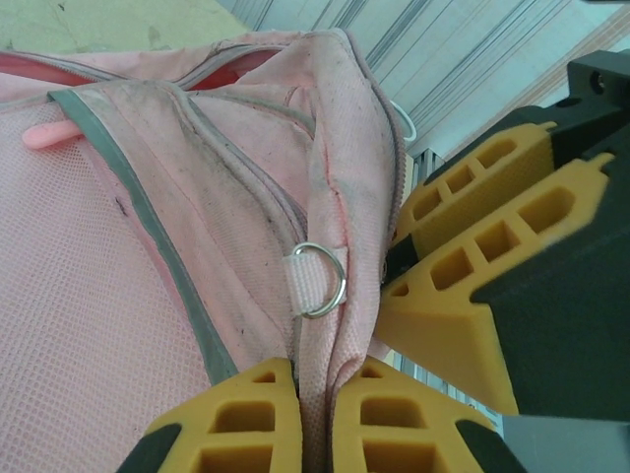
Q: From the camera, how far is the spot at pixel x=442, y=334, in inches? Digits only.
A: 3.3
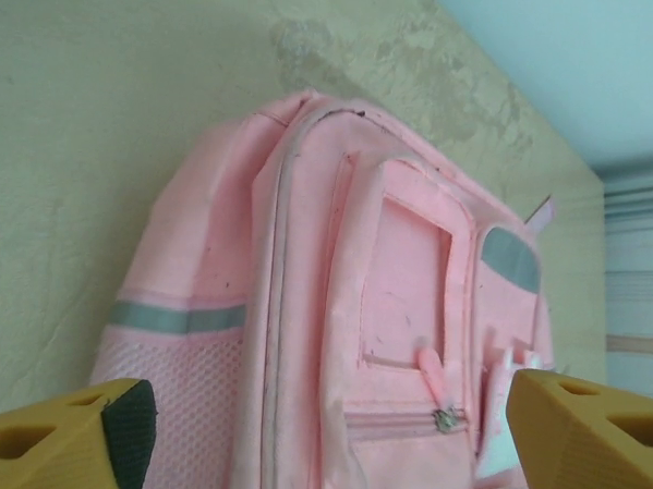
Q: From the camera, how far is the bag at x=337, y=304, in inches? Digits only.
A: 6.9
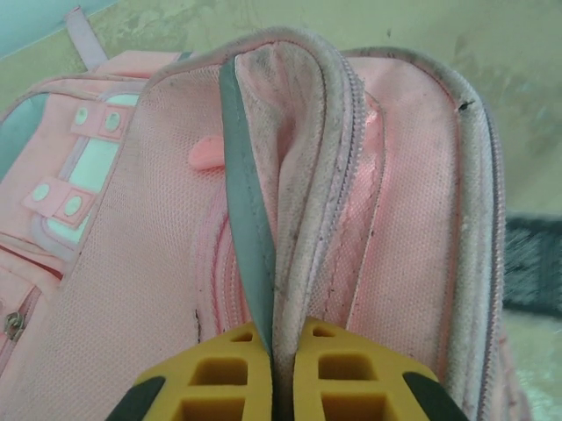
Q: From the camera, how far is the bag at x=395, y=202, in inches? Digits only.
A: 4.2
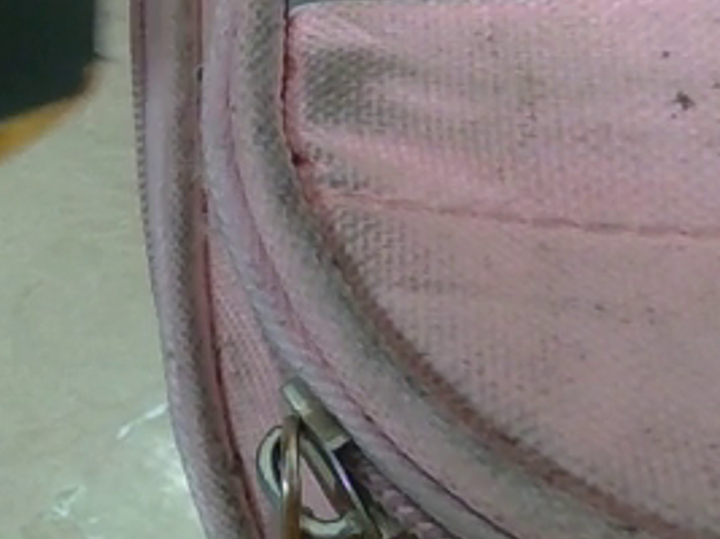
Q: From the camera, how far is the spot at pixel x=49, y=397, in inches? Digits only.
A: 10.0
